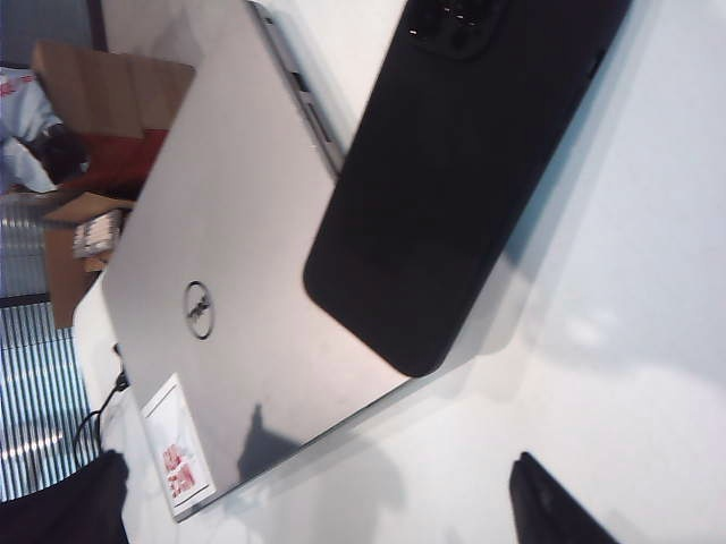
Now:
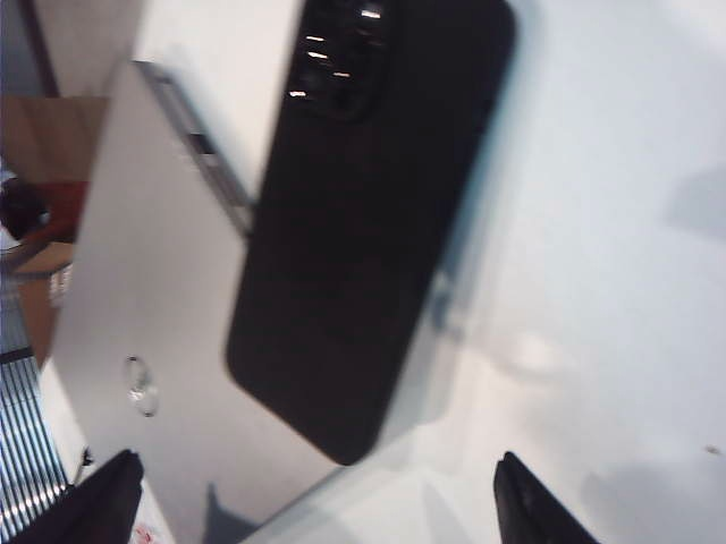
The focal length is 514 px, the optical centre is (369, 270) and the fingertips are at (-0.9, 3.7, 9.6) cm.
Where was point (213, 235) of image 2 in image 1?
[303, 170]
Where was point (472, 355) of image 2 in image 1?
[538, 299]
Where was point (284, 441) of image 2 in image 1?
[346, 361]
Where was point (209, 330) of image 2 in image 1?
[283, 256]
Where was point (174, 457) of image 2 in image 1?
[221, 379]
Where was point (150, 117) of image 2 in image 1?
[254, 53]
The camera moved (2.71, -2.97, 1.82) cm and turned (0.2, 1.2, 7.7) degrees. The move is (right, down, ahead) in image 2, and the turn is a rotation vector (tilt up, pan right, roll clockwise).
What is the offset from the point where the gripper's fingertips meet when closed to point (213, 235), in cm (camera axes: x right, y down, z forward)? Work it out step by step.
Match in image 1: (303, 170)
Lens distortion: small
Without the rotation = (303, 170) rotated by (-0.2, -1.2, -7.7) degrees = (279, 182)
Disparity in x = 279 - 213 = 66 px
Pixels from centre = 279 - 369 = -90 px
Depth = (focal length * move right - pixels from centre * move ahead) / disparity = (514 * 2.71 - (-90) * 1.82) / 66 = (1392.94 - (-163.8)) / 66 = 1556.74 / 66 = 23.6 cm
Right of the camera = (x - centre x) * depth / focal length = (213 - 369) * 23.6 / 514 = -7.2 cm
Down from the camera = (y - centre y) * depth / focal length = (235 - 270) * 23.6 / 514 = -1.6 cm
Offset = (right, down, depth) - fingertips = (-7.2, -1.6, 23.6) - (-0.9, 3.7, 9.6) = (-6.3, -5.3, 14.0) cm
Between the fingers? no
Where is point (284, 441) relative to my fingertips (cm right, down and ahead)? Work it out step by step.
Match in image 1: (346, 361)
Lens distortion: small
Without the rotation = (346, 361) rotated by (-0.2, -1.2, -7.7) degrees = (348, 366)
Disparity in y = 366 - 441 = -75 px
Pixels from centre = 366 - 270 = 96 px
Depth = (focal length * move down - pixels from centre * move ahead) / disparity = (514 * (-2.97) - 96 * 1.82) / (-75) = (-1526.58 - 174.72) / (-75) = -1701.3 / (-75) = 22.7 cm
Right of the camera = (x - centre x) * depth / focal length = (284 - 369) * 22.7 / 514 = -3.8 cm
Down from the camera = (y - centre y) * depth / focal length = (441 - 270) * 22.7 / 514 = 7.6 cm
Offset = (right, down, depth) - fingertips = (-3.8, 7.6, 22.7) - (-0.9, 3.7, 9.6) = (-2.9, 3.9, 13.1) cm
Between the fingers? no
